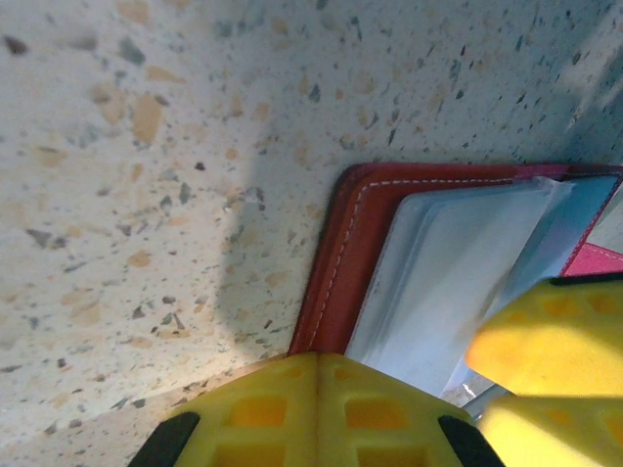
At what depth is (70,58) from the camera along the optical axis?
0.038 m

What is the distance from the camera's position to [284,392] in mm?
71

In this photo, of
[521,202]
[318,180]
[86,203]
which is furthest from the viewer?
[521,202]

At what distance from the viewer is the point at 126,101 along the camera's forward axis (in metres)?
0.043

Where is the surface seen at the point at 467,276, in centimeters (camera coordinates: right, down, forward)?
(4.6, 1.3, 11.1)

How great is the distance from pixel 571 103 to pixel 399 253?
7.5cm

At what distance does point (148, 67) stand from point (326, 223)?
41mm

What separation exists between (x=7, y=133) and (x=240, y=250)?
35 millimetres

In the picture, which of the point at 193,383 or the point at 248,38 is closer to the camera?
the point at 248,38

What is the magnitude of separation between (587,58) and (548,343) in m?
0.081

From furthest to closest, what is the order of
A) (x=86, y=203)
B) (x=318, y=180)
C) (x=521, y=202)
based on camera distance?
1. (x=521, y=202)
2. (x=318, y=180)
3. (x=86, y=203)

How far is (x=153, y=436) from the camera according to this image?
0.057 m

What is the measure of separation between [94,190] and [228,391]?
4.4cm

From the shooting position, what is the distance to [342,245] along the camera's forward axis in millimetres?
76

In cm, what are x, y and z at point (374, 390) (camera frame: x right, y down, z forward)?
(1.2, 2.9, 7.1)

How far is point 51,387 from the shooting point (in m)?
0.056

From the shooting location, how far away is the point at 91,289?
0.052m

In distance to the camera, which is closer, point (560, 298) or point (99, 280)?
point (99, 280)

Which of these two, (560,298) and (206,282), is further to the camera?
(560,298)

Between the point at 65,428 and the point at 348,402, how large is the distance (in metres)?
0.047

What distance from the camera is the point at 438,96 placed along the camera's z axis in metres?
0.074

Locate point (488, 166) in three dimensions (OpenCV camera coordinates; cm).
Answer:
(4.5, -1.7, 9.6)

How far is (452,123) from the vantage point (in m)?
0.081
